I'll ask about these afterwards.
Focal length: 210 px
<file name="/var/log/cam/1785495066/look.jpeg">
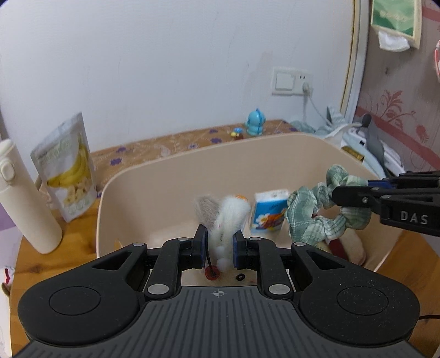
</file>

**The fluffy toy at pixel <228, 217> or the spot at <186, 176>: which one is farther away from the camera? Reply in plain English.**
Given the fluffy toy at pixel <228, 217> and the spot at <186, 176>, the farther one from the lens is the spot at <186, 176>.

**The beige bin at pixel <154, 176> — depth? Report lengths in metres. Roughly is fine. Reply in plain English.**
In camera coordinates, the beige bin at pixel <154, 176> has a depth of 0.22 m.

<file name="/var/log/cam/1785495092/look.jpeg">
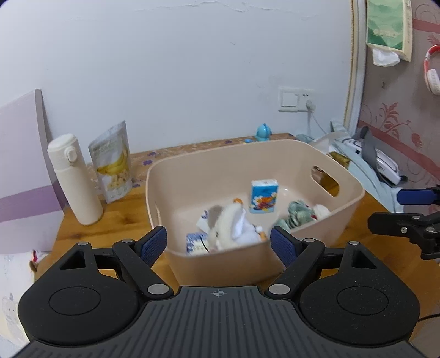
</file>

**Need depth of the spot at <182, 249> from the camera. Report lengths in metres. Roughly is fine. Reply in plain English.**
In this image, the depth of the spot at <182, 249> is roughly 0.32 m.

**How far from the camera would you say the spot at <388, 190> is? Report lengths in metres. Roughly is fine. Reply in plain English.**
In camera coordinates, the spot at <388, 190> has a depth of 0.52 m.

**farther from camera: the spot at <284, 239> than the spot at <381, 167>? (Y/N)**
N

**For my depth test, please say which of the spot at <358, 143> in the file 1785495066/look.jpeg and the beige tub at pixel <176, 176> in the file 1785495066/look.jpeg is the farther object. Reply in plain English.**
Between the spot at <358, 143> in the file 1785495066/look.jpeg and the beige tub at pixel <176, 176> in the file 1785495066/look.jpeg, the object deeper in the scene is the spot at <358, 143> in the file 1785495066/look.jpeg.

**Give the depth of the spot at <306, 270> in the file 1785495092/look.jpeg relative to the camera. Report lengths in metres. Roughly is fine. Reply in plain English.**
In camera coordinates, the spot at <306, 270> in the file 1785495092/look.jpeg has a depth of 0.07 m.

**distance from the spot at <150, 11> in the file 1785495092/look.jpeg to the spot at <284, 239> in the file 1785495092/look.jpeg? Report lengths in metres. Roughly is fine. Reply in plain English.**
Going straight from the spot at <150, 11> in the file 1785495092/look.jpeg to the spot at <284, 239> in the file 1785495092/look.jpeg covers 0.63 m.

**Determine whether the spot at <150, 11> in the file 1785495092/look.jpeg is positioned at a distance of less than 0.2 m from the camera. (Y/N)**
N

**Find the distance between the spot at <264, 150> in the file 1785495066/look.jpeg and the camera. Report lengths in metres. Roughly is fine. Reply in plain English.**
The distance from the camera to the spot at <264, 150> in the file 1785495066/look.jpeg is 0.28 m.

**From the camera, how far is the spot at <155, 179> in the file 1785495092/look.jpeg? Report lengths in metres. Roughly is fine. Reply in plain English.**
The camera depth at the spot at <155, 179> in the file 1785495092/look.jpeg is 0.31 m.

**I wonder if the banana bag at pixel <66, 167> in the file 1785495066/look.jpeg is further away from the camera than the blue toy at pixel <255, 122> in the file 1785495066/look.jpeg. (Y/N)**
N

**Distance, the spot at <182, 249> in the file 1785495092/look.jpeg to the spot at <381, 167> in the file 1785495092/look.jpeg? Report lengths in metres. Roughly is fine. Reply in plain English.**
The Euclidean distance from the spot at <182, 249> in the file 1785495092/look.jpeg to the spot at <381, 167> in the file 1785495092/look.jpeg measures 0.66 m.

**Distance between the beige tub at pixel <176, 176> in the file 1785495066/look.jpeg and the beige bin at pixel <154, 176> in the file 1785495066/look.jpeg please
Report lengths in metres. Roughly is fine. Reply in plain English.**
Measured point to point, the beige tub at pixel <176, 176> in the file 1785495066/look.jpeg and the beige bin at pixel <154, 176> in the file 1785495066/look.jpeg are 0.03 m apart.

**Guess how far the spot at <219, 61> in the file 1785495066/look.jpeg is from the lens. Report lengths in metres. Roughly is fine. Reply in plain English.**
The spot at <219, 61> in the file 1785495066/look.jpeg has a depth from the camera of 0.47 m.

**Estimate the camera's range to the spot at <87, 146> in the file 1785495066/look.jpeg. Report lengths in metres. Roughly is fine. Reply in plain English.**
Measured from the camera, the spot at <87, 146> in the file 1785495066/look.jpeg is 0.32 m away.

